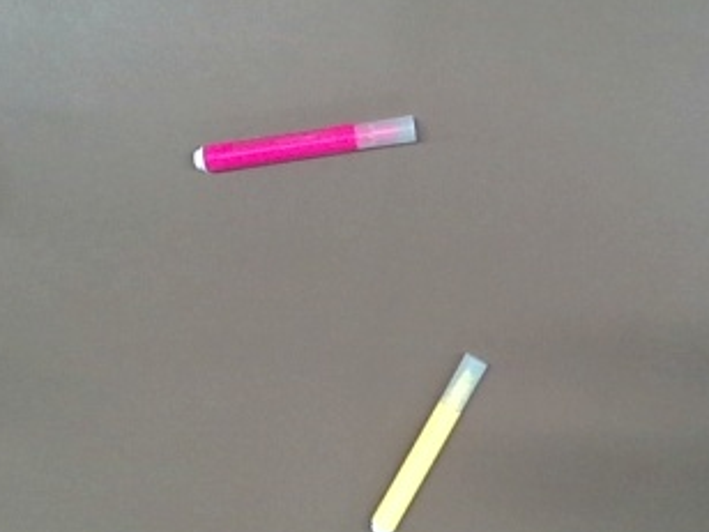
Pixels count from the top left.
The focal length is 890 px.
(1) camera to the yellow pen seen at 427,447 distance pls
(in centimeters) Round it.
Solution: 56 centimeters
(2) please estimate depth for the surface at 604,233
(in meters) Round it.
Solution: 0.54 meters
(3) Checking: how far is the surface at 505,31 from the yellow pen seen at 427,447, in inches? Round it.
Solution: 10 inches
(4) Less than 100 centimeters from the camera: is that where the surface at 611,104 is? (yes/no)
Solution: Yes
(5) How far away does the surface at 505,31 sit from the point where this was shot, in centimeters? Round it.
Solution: 53 centimeters
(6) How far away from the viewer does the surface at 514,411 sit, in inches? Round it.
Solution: 22 inches
